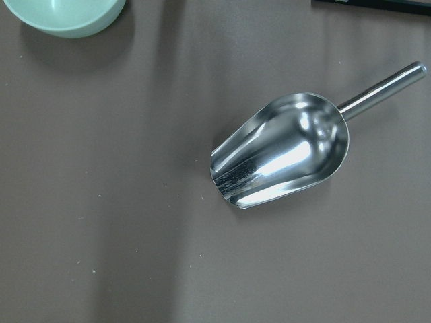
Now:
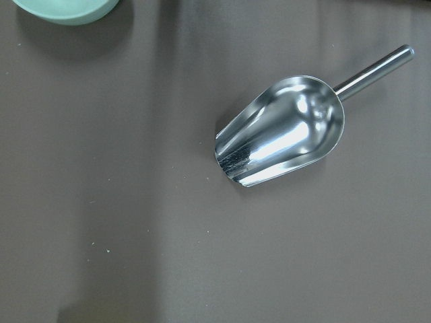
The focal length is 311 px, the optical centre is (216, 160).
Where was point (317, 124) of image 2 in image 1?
[320, 144]
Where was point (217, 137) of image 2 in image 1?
[213, 154]
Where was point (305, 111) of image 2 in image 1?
[308, 129]
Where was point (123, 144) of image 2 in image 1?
[116, 158]
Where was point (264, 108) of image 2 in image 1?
[265, 124]
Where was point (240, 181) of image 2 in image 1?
[236, 202]
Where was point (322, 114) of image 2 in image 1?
[325, 134]
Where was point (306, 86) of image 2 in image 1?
[309, 103]
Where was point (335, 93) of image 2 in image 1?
[340, 111]
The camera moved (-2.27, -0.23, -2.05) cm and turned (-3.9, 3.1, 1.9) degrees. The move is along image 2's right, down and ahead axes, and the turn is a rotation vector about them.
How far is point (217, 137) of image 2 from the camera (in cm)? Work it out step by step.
Same point in image 1: (213, 154)
Lens distortion: small
Without the rotation = (213, 154) rotated by (3.9, -3.1, -1.9) degrees = (196, 133)
Parallax in x = 196 − 217 = -21 px
Pixels from centre = 196 − 216 = -20 px
Depth = (focal length × move right − pixels from centre × move ahead) ÷ parallax = (311 × (-2.27) − (-20) × (-2.05)) ÷ (-21) = (-705.97 − 41) ÷ (-21) = -746.97 ÷ (-21) = 35.6 cm
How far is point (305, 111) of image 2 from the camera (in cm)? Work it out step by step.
Same point in image 1: (308, 129)
Lens distortion: small
Without the rotation = (308, 129) rotated by (3.9, -3.1, -1.9) degrees = (289, 105)
Parallax in x = 289 − 305 = -16 px
Pixels from centre = 289 − 216 = 73 px
Depth = (focal length × move right − pixels from centre × move ahead) ÷ parallax = (311 × (-2.27) − 73 × (-2.05)) ÷ (-16) = (-705.97 − (-149.65)) ÷ (-16) = -556.32 ÷ (-16) = 34.8 cm
